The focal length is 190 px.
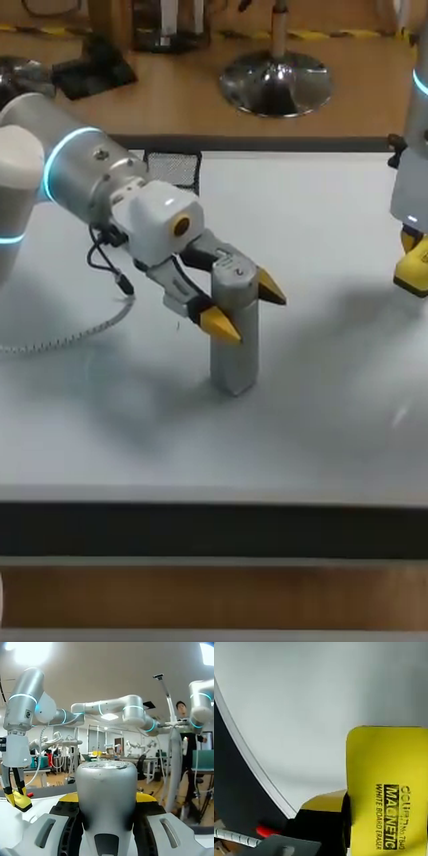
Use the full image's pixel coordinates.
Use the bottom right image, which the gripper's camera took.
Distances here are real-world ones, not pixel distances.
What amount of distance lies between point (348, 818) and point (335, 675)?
0.13 meters

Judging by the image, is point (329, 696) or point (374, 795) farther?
point (329, 696)

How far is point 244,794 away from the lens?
0.25 meters

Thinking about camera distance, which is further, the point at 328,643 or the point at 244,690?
the point at 244,690

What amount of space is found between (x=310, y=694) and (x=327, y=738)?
0.151ft

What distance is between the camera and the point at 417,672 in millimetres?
142

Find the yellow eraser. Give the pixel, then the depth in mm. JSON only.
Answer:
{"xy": [389, 780], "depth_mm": 89}

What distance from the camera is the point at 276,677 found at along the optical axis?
19.7 centimetres

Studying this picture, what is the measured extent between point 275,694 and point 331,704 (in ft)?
0.22

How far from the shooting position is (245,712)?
0.22 m

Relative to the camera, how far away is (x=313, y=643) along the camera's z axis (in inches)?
6.86

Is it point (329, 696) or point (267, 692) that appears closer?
point (329, 696)

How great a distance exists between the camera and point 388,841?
0.329 feet

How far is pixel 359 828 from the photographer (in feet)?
0.33

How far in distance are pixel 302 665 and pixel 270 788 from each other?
144mm

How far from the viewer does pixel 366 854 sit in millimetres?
101

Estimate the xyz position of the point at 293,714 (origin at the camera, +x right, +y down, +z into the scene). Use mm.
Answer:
(-29, -34, 195)

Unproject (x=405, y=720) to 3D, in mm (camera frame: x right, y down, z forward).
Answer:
(74, -24, 154)
